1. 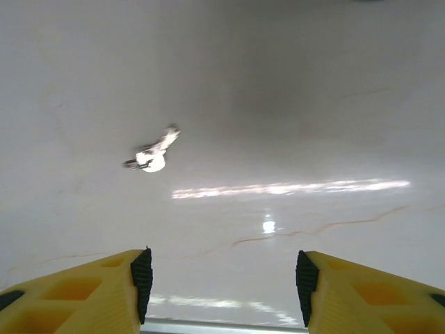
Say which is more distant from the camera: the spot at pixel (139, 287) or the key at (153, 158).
the key at (153, 158)
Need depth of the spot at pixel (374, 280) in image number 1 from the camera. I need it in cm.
7.0 cm
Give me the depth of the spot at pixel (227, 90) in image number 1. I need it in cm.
13.8 cm
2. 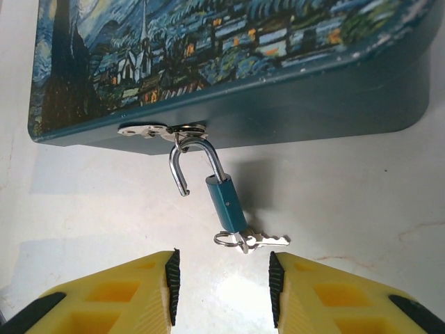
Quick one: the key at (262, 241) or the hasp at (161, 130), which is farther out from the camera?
the key
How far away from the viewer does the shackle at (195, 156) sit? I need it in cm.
17.0 cm
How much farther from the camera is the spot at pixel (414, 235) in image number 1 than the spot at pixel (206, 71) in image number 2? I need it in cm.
7.4 cm
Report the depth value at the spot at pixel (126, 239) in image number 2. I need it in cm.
20.4 cm
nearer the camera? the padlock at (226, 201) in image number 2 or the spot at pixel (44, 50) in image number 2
the padlock at (226, 201) in image number 2
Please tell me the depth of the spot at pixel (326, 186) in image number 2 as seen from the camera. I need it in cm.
12.0 cm
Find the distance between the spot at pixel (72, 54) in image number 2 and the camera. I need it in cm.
11.8 cm
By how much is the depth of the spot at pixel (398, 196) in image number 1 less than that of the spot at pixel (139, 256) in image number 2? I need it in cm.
5.6 cm
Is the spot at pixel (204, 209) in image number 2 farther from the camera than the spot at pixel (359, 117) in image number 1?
yes
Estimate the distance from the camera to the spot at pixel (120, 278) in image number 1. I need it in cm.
7.1 cm
